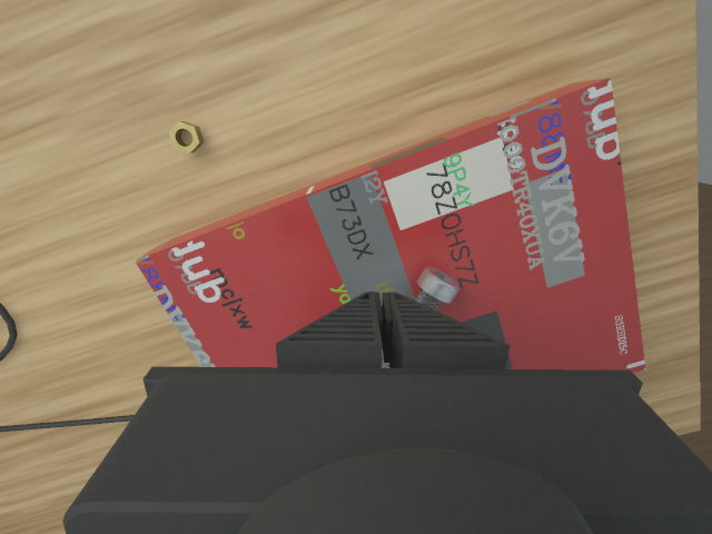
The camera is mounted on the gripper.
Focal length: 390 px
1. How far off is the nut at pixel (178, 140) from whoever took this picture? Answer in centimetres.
18.7
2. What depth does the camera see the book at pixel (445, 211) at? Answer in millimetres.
176
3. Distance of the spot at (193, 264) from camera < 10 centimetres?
No.
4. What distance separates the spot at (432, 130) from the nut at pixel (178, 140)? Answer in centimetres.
12.4
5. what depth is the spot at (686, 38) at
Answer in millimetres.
177
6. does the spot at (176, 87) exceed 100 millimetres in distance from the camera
Yes.
